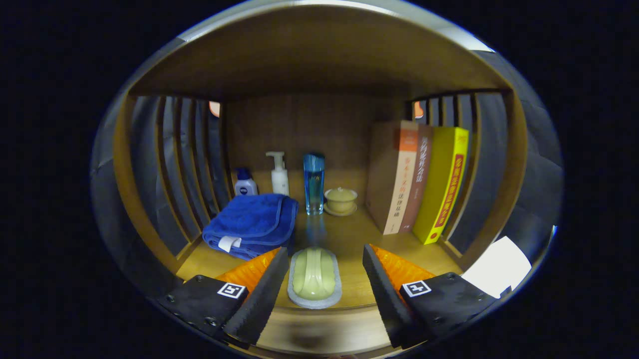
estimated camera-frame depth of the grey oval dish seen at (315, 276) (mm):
186
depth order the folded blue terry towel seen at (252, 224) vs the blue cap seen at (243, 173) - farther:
blue cap
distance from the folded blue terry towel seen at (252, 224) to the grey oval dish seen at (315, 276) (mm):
172
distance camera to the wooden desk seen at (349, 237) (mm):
357
